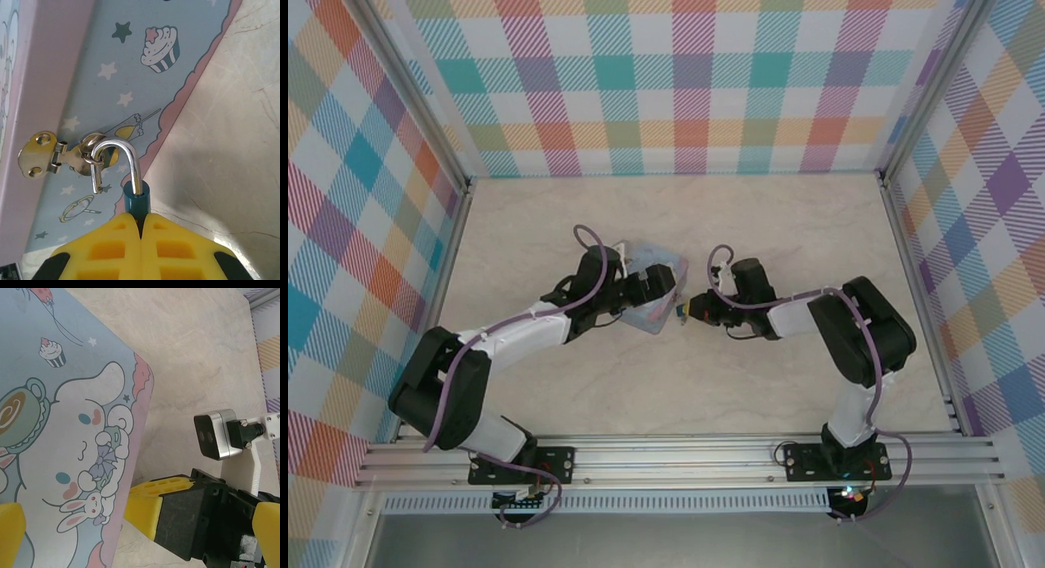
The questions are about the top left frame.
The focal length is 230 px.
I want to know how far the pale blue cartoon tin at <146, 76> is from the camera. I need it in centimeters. About 8.8 cm.
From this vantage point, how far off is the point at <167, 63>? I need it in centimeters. That's 8.9 cm.
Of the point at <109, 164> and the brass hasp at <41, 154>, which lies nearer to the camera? The brass hasp at <41, 154>.
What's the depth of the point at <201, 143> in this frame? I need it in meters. I'd say 0.105 m.
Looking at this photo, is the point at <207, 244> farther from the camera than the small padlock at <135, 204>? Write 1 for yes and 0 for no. 0
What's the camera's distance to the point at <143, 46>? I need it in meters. Roughly 0.079 m.
